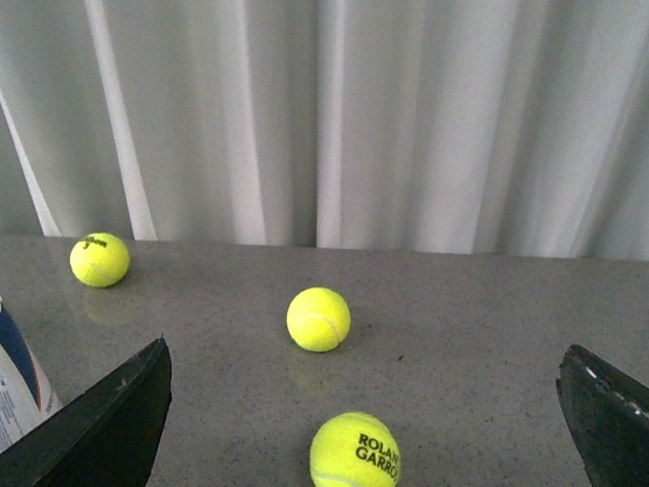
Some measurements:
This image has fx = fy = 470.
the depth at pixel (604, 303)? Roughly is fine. Around 591 millimeters.
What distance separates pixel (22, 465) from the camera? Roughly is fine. Around 64 millimeters.
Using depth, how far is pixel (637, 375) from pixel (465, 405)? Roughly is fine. Around 198 millimeters.
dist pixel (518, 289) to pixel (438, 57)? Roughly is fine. Around 315 millimeters.
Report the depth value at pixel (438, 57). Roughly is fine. Around 571 millimeters.
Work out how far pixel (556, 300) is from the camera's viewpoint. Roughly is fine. Around 594 millimeters.
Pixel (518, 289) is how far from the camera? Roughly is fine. Around 617 millimeters.
